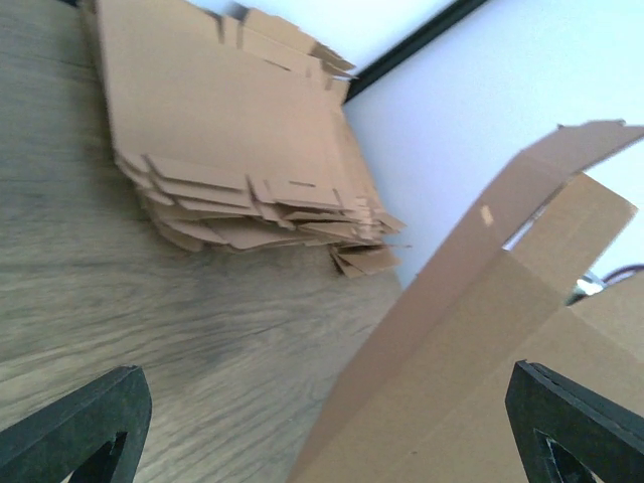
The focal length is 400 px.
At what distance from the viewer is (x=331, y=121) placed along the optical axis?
0.653 meters

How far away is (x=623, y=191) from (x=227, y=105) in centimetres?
62.9

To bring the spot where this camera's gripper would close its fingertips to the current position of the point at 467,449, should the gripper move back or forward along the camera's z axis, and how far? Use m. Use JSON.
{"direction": "forward", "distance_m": 0.082}

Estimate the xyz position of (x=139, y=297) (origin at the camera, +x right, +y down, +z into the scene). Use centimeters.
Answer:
(-16.9, 4.7, 35.5)

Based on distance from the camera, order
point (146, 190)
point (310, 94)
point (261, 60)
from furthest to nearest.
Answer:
point (310, 94) > point (261, 60) > point (146, 190)

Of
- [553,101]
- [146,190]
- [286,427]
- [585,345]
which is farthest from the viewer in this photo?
[553,101]

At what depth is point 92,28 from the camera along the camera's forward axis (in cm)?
42.2

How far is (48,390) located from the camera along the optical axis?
274 mm

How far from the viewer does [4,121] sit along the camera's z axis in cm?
32.4

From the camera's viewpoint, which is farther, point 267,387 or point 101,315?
point 267,387

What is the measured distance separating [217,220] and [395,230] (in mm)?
434

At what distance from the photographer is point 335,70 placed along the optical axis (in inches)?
29.78

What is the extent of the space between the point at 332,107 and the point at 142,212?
455 millimetres

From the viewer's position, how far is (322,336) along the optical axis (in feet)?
1.757

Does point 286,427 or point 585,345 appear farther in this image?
point 286,427

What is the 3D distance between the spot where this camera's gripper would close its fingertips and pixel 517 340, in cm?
10.4

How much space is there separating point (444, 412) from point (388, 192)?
0.710 meters

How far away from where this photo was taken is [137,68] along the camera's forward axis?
1.352 feet

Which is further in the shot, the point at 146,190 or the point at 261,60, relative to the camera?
the point at 261,60

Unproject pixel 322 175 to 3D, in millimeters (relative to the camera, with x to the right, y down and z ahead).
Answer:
(-5, -105, 598)

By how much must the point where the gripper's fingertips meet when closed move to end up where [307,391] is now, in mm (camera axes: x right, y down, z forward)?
(-23, 142, 377)

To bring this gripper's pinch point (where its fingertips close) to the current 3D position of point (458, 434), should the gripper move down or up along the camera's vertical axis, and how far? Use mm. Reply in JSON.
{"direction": "down", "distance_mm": 51}

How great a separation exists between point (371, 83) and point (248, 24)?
0.372 meters

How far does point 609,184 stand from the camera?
64.3 centimetres

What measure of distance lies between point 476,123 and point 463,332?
68.5 cm

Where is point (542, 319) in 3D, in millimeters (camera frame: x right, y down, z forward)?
(88, 30, 158)

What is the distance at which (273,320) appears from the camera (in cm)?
47.6
